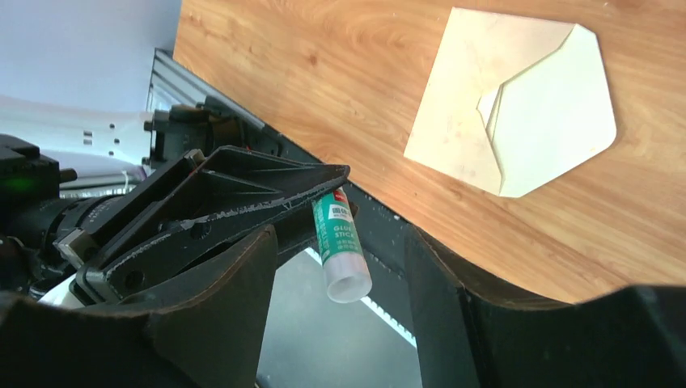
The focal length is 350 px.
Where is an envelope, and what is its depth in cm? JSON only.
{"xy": [515, 117], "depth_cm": 32.6}
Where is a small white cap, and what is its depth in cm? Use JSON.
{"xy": [346, 271], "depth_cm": 14.7}
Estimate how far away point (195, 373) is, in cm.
6.9
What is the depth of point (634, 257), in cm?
28.7
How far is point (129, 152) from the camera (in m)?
0.433
